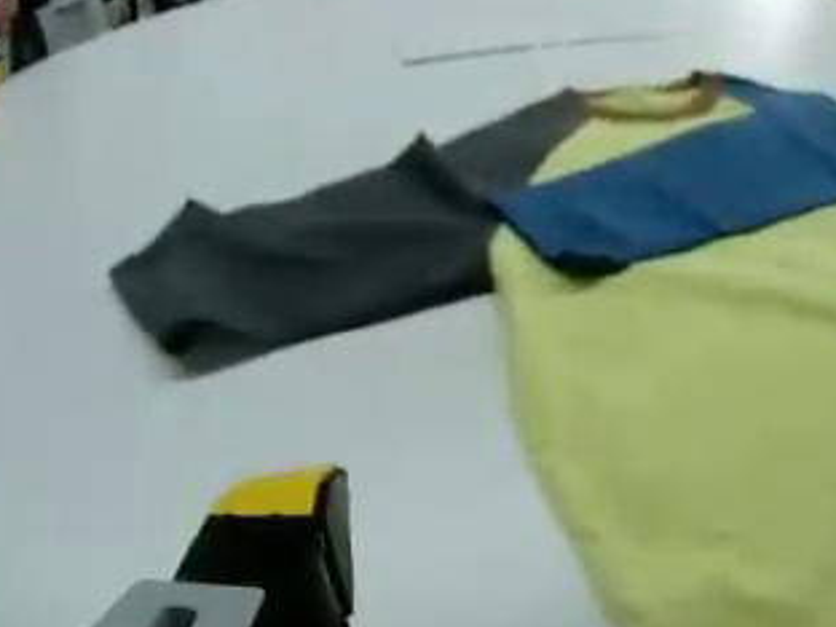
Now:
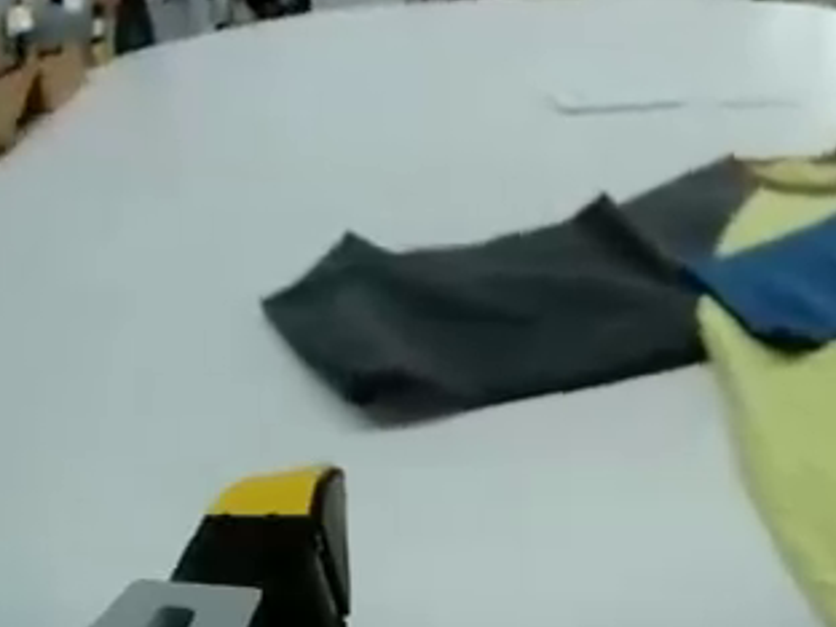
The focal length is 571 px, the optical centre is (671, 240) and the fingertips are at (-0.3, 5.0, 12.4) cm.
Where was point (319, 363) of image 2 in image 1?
[149, 321]
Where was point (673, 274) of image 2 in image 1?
[477, 207]
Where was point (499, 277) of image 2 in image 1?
[314, 225]
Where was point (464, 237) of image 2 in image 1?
[290, 191]
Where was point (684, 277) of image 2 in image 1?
[486, 209]
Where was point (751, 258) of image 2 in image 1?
[561, 186]
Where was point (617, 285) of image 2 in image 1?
[423, 222]
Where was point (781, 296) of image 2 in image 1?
[580, 221]
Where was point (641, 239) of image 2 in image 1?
[452, 176]
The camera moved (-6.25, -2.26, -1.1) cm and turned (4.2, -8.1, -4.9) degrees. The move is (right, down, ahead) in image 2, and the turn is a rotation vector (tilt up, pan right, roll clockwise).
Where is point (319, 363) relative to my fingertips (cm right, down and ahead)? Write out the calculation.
Match in image 1: (149, 321)
Lens distortion: too large to triangulate
Estimated depth ≈ 24.3 cm
Right of the camera ≈ -17.7 cm
Down from the camera ≈ 6.2 cm
From the fingertips = (right, down, depth) − fingertips = (-17.7, 6.2, 24.3) − (-0.3, 5.0, 12.4) = (-17.4, 1.2, 11.9) cm
Between the fingers? no
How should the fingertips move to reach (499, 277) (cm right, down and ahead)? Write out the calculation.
Match in image 1: (314, 225)
Lens distortion: too large to triangulate
Estimated depth ≈ 30.8 cm
Right of the camera ≈ -9.6 cm
Down from the camera ≈ 2.1 cm
From the fingertips = (right, down, depth) − fingertips = (-9.6, 2.1, 30.8) − (-0.3, 5.0, 12.4) = (-9.3, -2.9, 18.4) cm
Between the fingers? no
